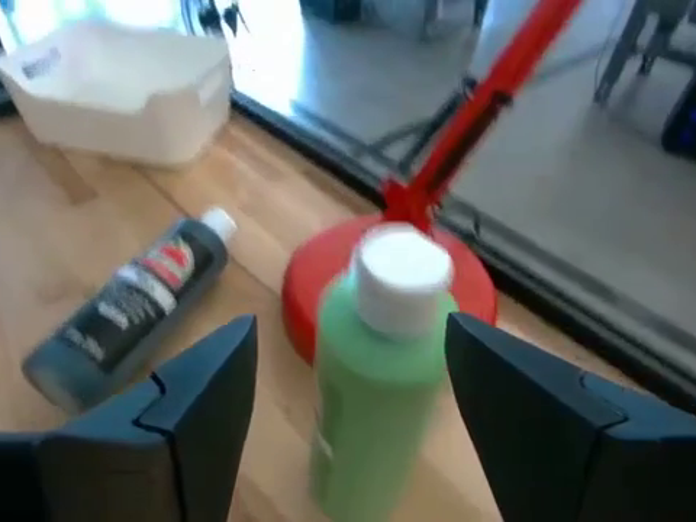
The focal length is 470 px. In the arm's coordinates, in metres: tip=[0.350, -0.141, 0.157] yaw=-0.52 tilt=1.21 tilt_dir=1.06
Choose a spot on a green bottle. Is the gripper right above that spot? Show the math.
Green bottle: at (377, 364)
Where the gripper would land: below the picture
Error right in the picture ≈ 0.008 m
Error up in the picture ≈ 0.017 m
Picture right, in the arm's axes = (cos(yaw), sin(yaw)) = (cos(-0.52), sin(-0.52)) = (0.868, -0.497)
Picture up, in the arm's axes = (-sin(yaw), cos(yaw)) = (0.497, 0.868)
Move = error right * picture right + error up * picture up = 0.008 * (0.868, -0.497) + 0.017 * (0.497, 0.868) = (0.015, 0.011) m
New position = tip + move = (0.350, -0.141) + (0.015, 0.011) = (0.365, -0.130) m
Length of the move = sqrt(0.015^2 + 0.011^2) = 0.019 m
Lined up (within 0.02 m)? 0.019 < 0.02, so yes
